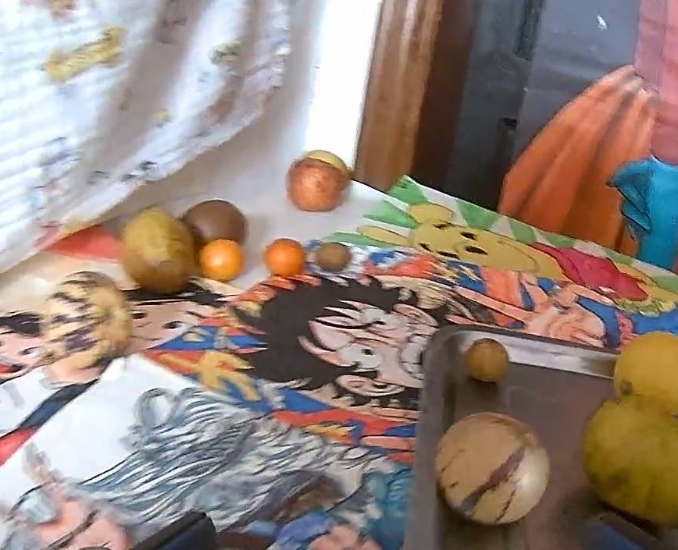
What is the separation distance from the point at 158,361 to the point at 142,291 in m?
0.116

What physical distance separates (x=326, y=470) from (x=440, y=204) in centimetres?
49.6

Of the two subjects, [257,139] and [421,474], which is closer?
[421,474]

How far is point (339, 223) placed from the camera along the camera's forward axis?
609 mm

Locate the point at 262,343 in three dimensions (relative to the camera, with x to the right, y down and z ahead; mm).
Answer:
(-47, 41, 346)

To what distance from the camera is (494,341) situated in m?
0.336

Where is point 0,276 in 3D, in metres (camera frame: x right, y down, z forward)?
(-0.236, -0.009, 0.354)

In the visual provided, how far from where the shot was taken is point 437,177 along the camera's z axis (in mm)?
887

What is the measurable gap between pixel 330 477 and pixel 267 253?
24.2 cm

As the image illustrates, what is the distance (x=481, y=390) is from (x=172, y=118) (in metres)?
0.324

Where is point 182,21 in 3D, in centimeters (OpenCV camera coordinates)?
(-13.1, -21.3, 43.6)

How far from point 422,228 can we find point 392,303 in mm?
211

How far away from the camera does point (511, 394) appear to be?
32.5 centimetres

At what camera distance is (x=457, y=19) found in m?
0.828

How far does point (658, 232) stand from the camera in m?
0.801

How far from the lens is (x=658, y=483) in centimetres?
20.1

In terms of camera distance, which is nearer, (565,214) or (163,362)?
(163,362)

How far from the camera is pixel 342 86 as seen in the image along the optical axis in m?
0.707

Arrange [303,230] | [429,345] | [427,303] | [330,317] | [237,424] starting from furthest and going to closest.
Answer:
[303,230] → [427,303] → [330,317] → [429,345] → [237,424]

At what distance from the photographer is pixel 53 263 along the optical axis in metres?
0.388

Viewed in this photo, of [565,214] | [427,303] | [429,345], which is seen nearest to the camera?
[429,345]

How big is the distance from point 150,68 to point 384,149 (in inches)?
14.06

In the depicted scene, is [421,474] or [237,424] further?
[237,424]
